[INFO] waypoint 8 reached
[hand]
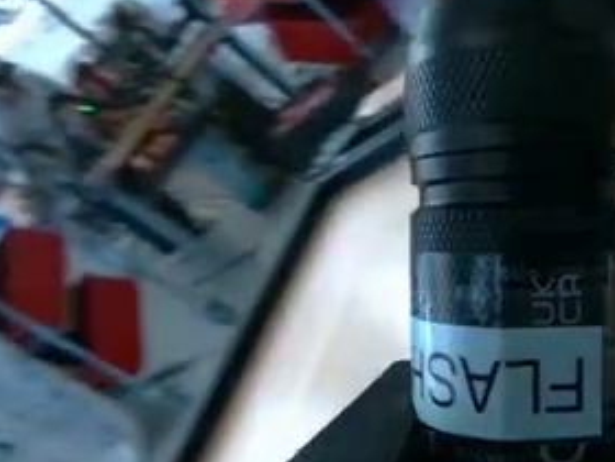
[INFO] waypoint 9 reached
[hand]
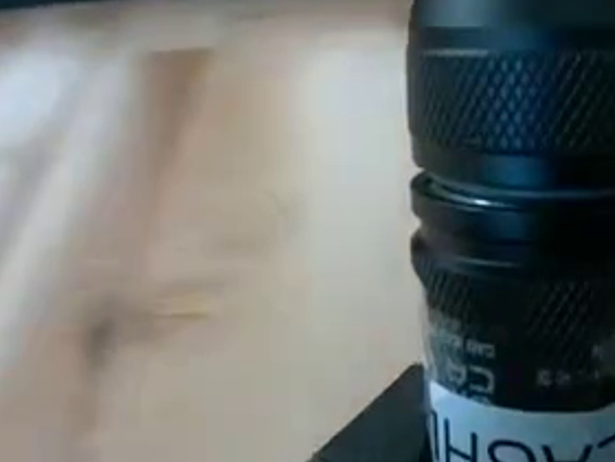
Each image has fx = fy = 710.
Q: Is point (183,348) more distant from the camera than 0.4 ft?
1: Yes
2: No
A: 1
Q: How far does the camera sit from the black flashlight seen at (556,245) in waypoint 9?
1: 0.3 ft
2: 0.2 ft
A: 2
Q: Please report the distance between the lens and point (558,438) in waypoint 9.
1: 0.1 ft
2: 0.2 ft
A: 2
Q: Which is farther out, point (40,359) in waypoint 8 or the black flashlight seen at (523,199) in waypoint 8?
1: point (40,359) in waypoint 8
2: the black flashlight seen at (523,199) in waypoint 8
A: 1
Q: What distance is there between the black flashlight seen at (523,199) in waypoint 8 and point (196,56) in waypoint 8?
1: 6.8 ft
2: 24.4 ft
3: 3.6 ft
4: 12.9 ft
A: 4
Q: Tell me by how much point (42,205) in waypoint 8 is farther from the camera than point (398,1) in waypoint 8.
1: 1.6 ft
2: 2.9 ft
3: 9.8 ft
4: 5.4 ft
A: 2
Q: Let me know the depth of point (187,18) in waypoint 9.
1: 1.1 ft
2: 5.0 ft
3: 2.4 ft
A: 1
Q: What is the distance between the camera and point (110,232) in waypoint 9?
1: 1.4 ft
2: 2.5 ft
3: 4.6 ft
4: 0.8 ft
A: 4
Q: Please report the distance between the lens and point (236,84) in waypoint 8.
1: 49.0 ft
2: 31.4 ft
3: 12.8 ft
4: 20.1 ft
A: 3
